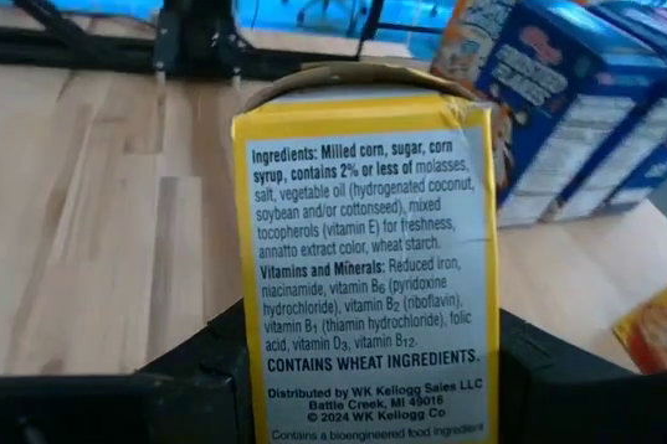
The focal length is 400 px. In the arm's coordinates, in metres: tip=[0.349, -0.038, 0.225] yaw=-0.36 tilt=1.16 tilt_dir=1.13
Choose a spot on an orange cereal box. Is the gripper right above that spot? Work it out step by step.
Orange cereal box: at (662, 333)
Where the gripper would land: (359, 289)
Offset right in the image ≈ 0.177 m
Offset up in the image ≈ 0.041 m (measured parallel to the ground, though from here the point appears below the landing spot)
Image right, in the arm's axes = (cos(yaw), sin(yaw)) = (cos(-0.36), sin(-0.36)) = (0.936, -0.352)
Image up, in the arm's axes = (-sin(yaw), cos(yaw)) = (0.352, 0.936)
Move = offset right × image right + offset up × image up = 0.177 × (0.936, -0.352) + 0.041 × (0.352, 0.936) = (0.180, -0.024) m
Target = tip + move = (0.349, -0.038) + (0.180, -0.024) = (0.529, -0.062) m
Length of the move = √(0.180² + (-0.024)²) = 0.182 m
Lined up (within 0.02 m)? 0.182 ≥ 0.02, so no
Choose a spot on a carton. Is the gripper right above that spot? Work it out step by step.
Carton: at (629, 175)
Where the gripper would land: (359, 289)
Offset right in the image ≈ 0.201 m
Offset up in the image ≈ 0.144 m
Image right, in the arm's axes = (cos(yaw), sin(yaw)) = (cos(-0.36), sin(-0.36)) = (0.936, -0.352)
Image up, in the arm's axes = (-sin(yaw), cos(yaw)) = (0.352, 0.936)
Move = offset right × image right + offset up × image up = 0.201 × (0.936, -0.352) + 0.144 × (0.352, 0.936) = (0.239, 0.064) m
Target = tip + move = (0.349, -0.038) + (0.239, 0.064) = (0.588, 0.026) m
Length of the move = √(0.239² + 0.064²) = 0.247 m
Lined up (within 0.02 m)? 0.247 ≥ 0.02, so no
